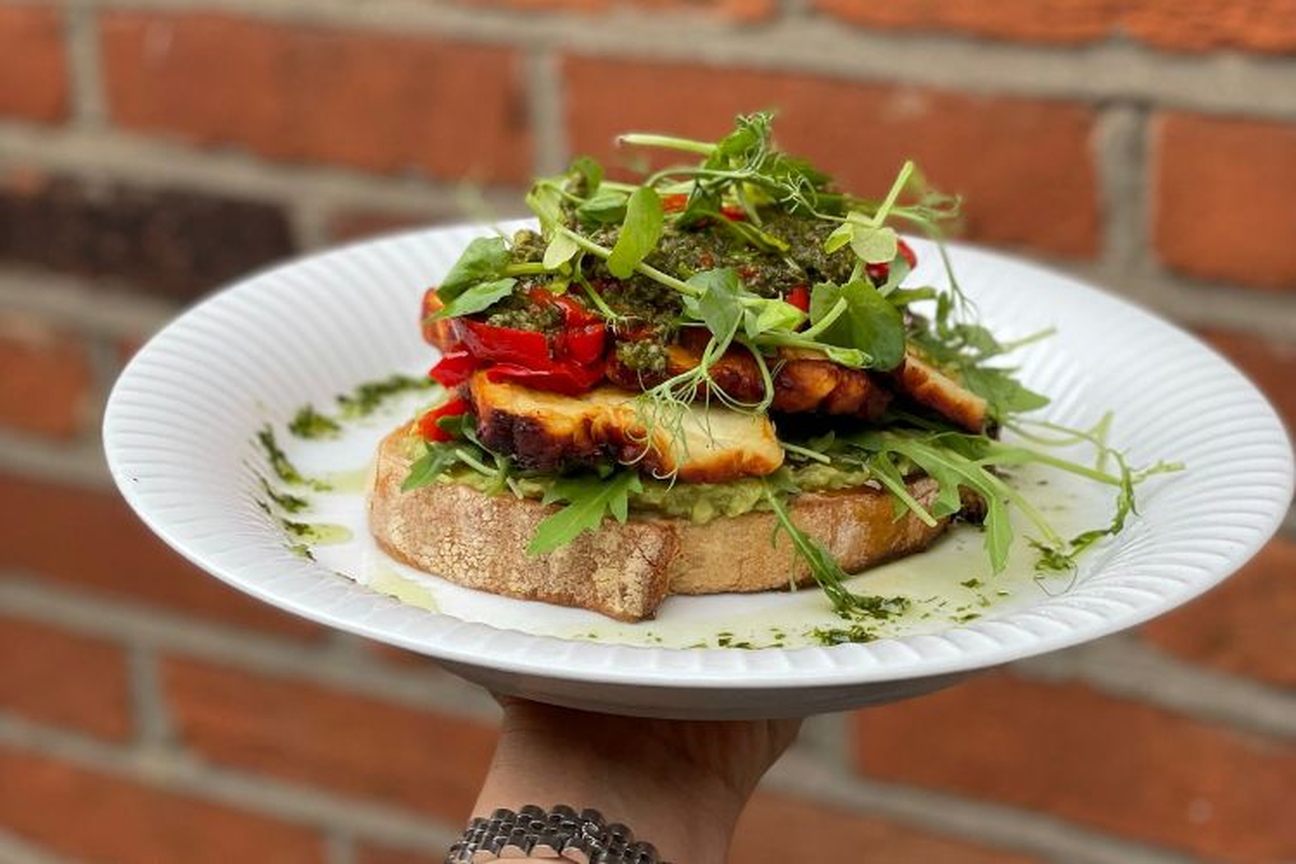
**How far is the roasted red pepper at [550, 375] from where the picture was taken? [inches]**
24.1 inches.

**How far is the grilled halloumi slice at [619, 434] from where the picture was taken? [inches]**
23.7 inches.

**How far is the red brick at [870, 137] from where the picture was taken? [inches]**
34.4 inches.

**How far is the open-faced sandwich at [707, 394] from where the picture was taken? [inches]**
23.5 inches.

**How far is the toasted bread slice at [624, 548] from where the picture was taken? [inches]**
23.7 inches.

